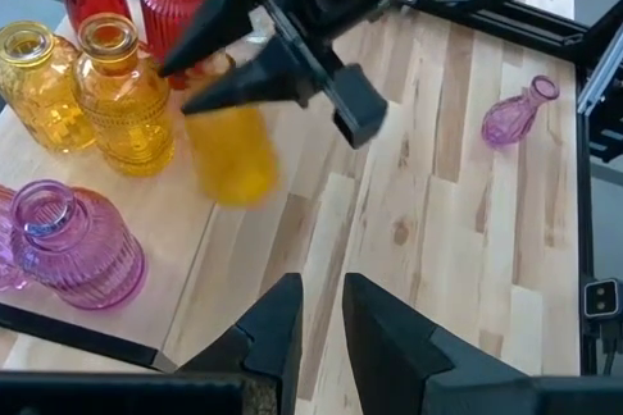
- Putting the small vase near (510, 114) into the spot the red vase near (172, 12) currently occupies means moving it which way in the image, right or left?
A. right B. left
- B
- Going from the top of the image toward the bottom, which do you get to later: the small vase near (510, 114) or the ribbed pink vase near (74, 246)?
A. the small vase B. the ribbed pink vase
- B
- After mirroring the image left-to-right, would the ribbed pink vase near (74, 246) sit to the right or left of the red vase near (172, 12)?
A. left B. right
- B
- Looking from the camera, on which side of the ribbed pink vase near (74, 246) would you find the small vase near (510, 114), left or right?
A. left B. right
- B
